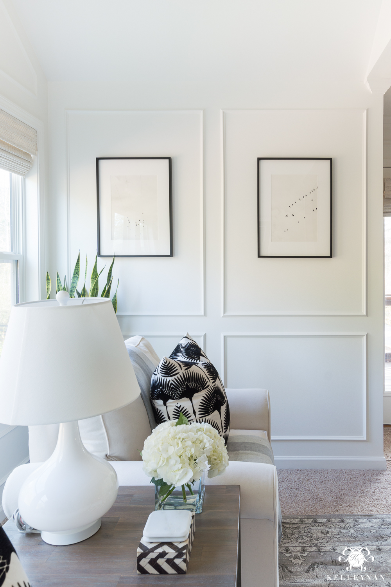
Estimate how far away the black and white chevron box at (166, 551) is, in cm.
82.0
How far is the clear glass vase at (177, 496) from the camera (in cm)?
101.2
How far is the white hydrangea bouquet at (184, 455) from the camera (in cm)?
95.8
